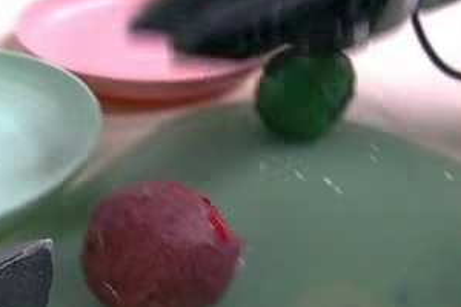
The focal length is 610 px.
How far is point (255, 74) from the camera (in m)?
0.424
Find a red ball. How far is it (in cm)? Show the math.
Position in the image: (160, 255)
Opposite edges: (90, 223), (228, 286)
Span in the image = √((228 - 90)² + (286 - 223)²) = 152 px
True span ≈ 5.7 cm
Distance = focal length · true span / span in the image = 610 · 5.7 / 152 = 22.9 cm
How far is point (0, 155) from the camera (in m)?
0.331
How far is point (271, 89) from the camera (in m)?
0.335
